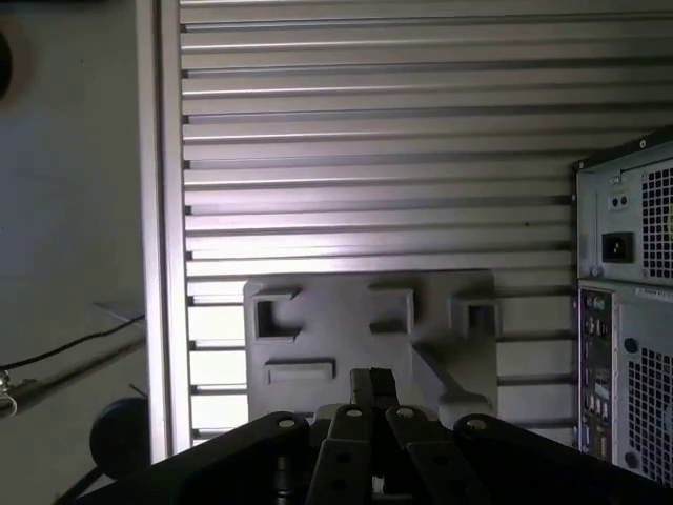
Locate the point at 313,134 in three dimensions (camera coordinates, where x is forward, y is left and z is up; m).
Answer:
(0.360, 0.020, 0.107)

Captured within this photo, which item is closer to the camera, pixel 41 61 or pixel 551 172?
pixel 551 172

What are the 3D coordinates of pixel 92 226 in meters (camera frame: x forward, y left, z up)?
(1.192, 0.709, 0.088)

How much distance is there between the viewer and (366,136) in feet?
1.182

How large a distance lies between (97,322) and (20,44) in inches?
32.39

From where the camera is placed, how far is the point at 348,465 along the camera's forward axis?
8.9cm

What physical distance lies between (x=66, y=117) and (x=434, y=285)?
4.159 feet

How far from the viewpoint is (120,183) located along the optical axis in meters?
1.189

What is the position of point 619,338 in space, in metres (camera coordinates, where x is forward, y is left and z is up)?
(0.301, -0.207, -0.060)

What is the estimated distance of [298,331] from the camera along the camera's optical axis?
1.145ft

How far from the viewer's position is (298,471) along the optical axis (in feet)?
0.365

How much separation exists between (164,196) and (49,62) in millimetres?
1170

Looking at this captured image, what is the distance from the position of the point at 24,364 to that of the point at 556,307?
142.0 centimetres

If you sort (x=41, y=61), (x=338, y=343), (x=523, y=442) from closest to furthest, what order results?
(x=523, y=442), (x=338, y=343), (x=41, y=61)

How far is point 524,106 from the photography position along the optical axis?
358 millimetres

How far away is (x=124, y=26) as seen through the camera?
46.48 inches

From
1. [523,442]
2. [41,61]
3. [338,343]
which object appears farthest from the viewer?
[41,61]

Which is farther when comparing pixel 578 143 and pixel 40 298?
pixel 40 298

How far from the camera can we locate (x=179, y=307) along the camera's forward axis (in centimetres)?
36.5

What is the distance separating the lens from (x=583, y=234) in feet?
1.154

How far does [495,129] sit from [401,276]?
151 mm

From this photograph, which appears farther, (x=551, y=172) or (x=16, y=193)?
(x=16, y=193)

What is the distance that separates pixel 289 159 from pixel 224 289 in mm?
127
